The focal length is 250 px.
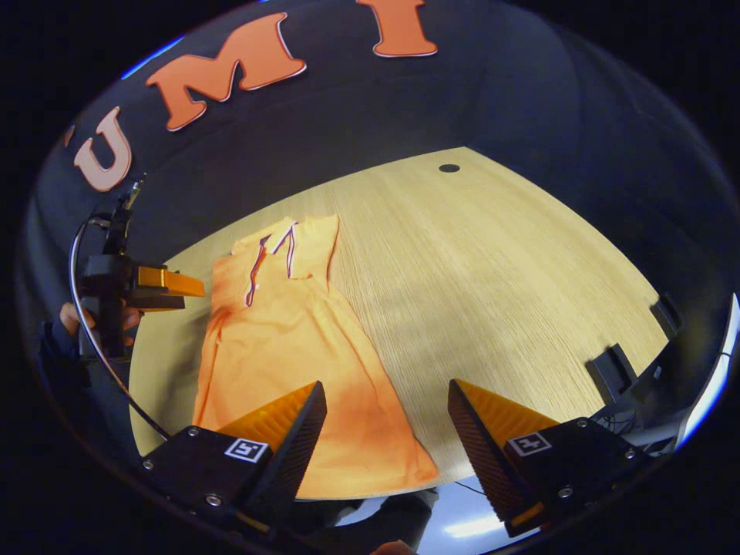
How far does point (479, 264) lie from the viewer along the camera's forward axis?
32.0 cm

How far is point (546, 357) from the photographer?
20.8 cm

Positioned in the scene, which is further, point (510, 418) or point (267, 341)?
point (267, 341)

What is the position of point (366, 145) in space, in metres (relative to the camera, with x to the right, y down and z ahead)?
(-0.012, -0.381, 0.547)

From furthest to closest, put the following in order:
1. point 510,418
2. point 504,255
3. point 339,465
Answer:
point 504,255
point 339,465
point 510,418

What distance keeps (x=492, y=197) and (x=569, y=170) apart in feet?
1.844

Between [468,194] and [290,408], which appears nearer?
[290,408]

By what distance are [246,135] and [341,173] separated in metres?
0.282

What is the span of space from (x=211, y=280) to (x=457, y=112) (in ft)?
2.494

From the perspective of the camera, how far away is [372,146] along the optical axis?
554 mm

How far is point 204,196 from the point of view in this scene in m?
0.526

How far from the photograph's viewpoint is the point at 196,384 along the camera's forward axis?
290 millimetres

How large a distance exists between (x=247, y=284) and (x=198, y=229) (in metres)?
0.408

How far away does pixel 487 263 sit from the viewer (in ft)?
1.037

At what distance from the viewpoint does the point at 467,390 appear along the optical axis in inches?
4.64

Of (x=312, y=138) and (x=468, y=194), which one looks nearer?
(x=468, y=194)

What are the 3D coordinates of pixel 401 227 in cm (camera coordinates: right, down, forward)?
(5.3, -9.8, 41.7)

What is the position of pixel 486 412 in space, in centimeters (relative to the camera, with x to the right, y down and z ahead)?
(5.5, 7.3, 9.2)

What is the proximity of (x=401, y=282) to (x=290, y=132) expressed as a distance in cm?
47.1

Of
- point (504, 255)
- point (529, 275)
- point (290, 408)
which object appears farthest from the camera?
point (504, 255)

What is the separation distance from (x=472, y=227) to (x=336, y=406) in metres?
0.351

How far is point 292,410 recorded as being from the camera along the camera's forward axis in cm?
10.5

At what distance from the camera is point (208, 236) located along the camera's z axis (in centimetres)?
63.9
